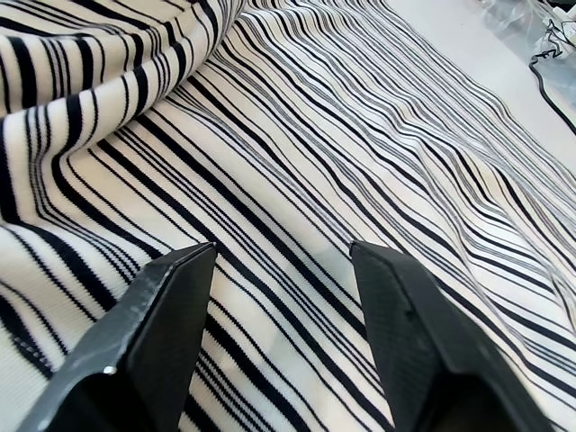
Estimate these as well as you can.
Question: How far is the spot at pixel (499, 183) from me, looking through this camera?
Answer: 20.0 centimeters.

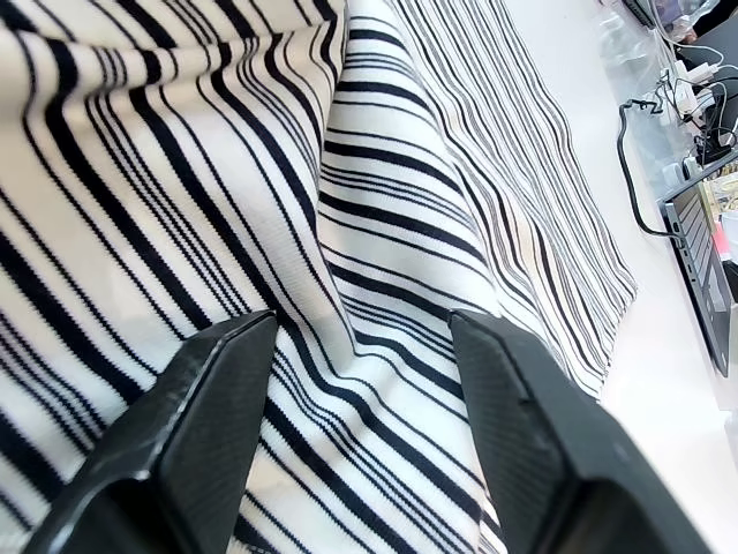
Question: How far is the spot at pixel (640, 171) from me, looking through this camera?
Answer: 33.9 centimeters.

